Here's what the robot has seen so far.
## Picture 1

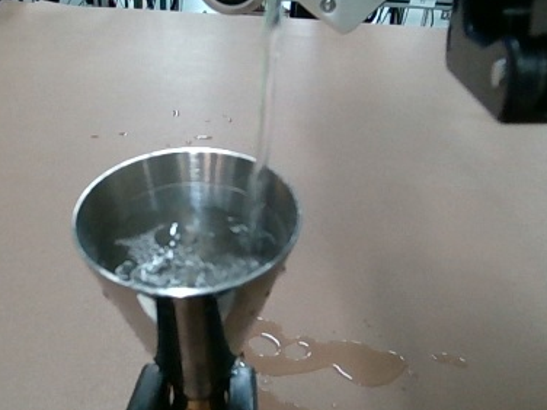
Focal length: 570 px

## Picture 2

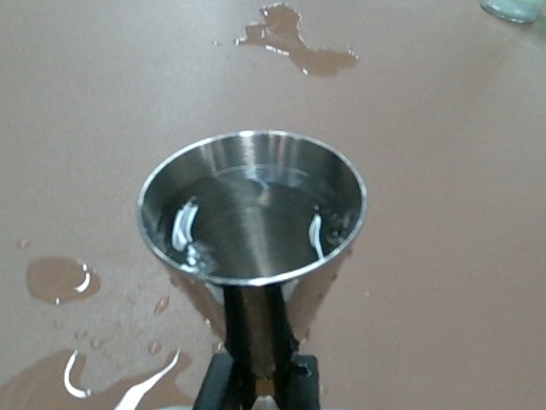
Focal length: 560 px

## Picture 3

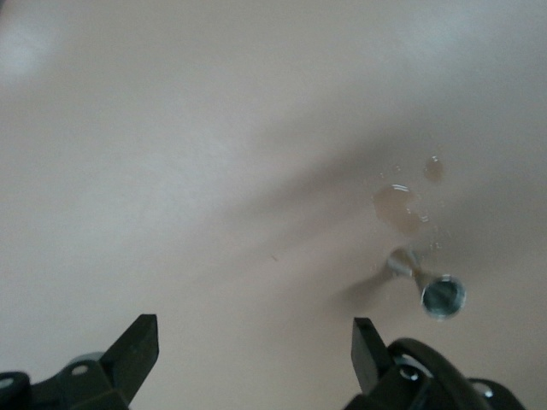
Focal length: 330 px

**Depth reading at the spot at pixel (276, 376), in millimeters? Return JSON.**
{"value_mm": 497}

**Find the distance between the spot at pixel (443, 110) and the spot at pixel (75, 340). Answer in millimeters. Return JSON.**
{"value_mm": 604}

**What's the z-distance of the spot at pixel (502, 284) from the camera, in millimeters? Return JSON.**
{"value_mm": 482}

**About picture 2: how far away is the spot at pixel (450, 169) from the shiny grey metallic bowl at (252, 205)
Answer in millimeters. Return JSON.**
{"value_mm": 288}

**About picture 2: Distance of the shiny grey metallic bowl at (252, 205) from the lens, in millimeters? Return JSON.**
{"value_mm": 135}

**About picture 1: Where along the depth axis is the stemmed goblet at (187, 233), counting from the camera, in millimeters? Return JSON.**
{"value_mm": 131}

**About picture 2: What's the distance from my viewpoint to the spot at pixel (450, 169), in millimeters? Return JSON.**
{"value_mm": 390}

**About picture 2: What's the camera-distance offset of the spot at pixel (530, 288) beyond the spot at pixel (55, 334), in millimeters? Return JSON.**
{"value_mm": 67}

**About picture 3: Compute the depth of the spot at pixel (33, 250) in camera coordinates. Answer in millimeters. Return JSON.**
{"value_mm": 448}

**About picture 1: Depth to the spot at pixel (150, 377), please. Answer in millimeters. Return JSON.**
{"value_mm": 152}

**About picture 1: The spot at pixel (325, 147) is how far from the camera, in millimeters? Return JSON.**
{"value_mm": 621}

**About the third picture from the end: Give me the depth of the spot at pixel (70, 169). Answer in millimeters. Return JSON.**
{"value_mm": 525}

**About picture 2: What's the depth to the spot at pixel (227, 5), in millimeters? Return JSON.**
{"value_mm": 540}

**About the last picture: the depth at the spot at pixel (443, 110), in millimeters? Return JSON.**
{"value_mm": 434}

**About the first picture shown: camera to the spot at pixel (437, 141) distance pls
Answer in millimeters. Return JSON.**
{"value_mm": 660}

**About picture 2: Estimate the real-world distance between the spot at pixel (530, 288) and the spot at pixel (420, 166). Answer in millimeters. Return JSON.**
{"value_mm": 114}

